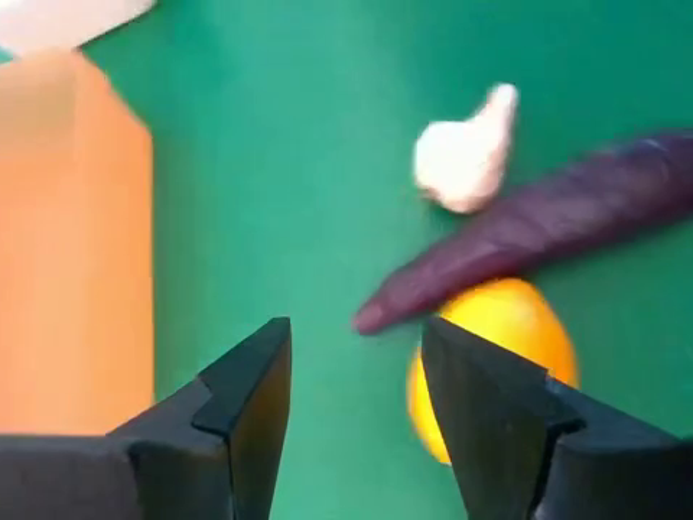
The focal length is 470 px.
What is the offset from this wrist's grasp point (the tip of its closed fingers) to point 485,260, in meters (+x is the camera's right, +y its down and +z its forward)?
(0.053, -0.020, 0.084)

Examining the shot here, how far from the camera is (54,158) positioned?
288mm

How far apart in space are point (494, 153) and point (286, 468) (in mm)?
171

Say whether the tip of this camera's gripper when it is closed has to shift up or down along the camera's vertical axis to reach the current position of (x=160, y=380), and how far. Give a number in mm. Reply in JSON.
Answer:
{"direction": "down", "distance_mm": 44}

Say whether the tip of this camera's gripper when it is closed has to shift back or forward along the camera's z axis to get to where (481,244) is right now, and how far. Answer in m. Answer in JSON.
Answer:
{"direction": "forward", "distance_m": 0.084}

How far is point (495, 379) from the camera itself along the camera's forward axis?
7.6 cm

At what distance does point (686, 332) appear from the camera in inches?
7.82

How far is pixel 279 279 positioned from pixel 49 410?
155mm

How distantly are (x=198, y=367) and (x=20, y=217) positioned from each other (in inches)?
6.35

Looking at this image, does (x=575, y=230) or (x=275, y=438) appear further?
(x=575, y=230)

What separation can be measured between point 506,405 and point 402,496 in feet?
0.523

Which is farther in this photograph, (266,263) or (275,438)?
(266,263)

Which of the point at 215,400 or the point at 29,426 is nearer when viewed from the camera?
the point at 215,400

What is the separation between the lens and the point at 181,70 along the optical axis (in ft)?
0.929

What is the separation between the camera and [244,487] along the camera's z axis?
64mm

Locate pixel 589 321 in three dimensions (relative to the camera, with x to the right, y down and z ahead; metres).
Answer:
(0.104, 0.026, 0.207)

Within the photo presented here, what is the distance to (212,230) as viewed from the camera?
0.839 feet

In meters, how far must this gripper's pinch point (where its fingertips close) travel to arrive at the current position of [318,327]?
0.124

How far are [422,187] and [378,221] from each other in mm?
30

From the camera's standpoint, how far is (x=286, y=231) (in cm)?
24.6

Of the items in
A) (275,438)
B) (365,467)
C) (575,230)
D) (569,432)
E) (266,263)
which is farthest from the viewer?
(266,263)

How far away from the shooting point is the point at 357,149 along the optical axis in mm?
247

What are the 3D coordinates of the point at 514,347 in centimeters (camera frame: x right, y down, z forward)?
(5.9, 3.1, 17.0)

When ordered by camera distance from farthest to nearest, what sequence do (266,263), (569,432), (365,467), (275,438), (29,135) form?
(29,135) > (266,263) > (365,467) > (275,438) > (569,432)

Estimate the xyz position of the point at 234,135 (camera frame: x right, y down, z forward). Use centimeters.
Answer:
(-6.4, -7.2, 26.5)

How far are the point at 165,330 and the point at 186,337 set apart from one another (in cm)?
1.5

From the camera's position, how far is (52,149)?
290 millimetres
